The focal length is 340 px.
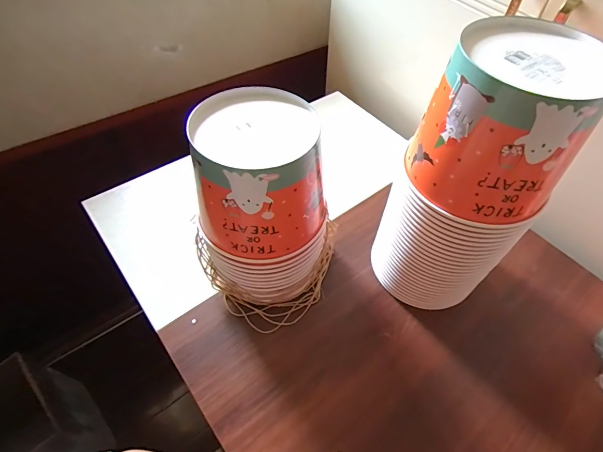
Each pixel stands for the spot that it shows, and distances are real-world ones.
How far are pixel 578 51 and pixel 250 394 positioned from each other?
491 millimetres

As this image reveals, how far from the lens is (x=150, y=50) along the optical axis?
88.0 cm

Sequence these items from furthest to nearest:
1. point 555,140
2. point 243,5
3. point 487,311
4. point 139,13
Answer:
point 243,5, point 139,13, point 487,311, point 555,140

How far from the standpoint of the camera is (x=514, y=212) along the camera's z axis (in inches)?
12.62

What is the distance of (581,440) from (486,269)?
23.0cm

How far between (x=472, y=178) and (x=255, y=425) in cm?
36.2

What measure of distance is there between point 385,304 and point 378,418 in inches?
5.90

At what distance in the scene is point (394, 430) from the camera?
0.401m

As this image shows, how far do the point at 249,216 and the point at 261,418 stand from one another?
0.796ft

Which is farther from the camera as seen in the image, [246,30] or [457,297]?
[246,30]

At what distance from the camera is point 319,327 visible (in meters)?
0.473

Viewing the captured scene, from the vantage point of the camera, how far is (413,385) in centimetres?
43.0

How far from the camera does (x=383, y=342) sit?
464 mm

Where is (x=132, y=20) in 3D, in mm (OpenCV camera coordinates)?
(-367, -449, 785)

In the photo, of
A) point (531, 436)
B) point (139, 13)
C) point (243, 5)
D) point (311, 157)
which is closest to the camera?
point (311, 157)

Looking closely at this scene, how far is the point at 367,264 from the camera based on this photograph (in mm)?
536

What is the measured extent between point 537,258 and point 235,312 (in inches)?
19.12

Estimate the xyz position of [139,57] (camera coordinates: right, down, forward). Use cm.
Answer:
(-44.2, -46.4, 98.5)

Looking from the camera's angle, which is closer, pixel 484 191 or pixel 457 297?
pixel 484 191

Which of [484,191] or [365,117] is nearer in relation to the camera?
[484,191]

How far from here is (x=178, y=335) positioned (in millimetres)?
464

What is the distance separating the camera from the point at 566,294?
1.660ft

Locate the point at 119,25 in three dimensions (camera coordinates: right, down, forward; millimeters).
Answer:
(-392, -435, 781)
